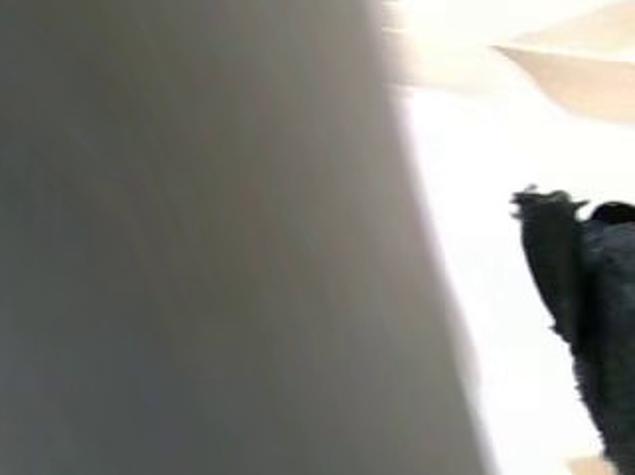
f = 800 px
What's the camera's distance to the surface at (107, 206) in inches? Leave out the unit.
1.9
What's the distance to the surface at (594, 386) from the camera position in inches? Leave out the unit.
3.4
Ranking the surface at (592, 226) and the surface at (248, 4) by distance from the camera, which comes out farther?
surface at (592, 226)
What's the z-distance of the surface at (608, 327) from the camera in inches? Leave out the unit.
3.3
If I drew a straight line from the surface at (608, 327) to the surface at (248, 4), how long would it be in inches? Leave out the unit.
2.1
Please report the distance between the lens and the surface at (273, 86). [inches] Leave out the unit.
2.0
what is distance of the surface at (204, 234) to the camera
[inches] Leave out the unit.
2.0
